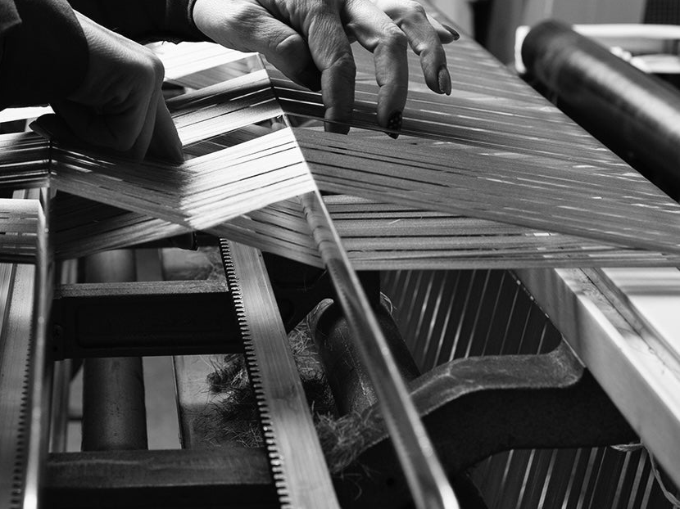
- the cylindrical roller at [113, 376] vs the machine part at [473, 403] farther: cylindrical roller
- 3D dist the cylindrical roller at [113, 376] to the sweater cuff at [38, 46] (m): 0.473
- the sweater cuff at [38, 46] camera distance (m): 1.211
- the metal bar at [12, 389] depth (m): 1.184
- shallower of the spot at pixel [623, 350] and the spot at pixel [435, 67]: spot at pixel [623, 350]
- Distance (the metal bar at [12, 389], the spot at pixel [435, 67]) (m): 0.470
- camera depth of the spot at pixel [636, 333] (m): 1.182
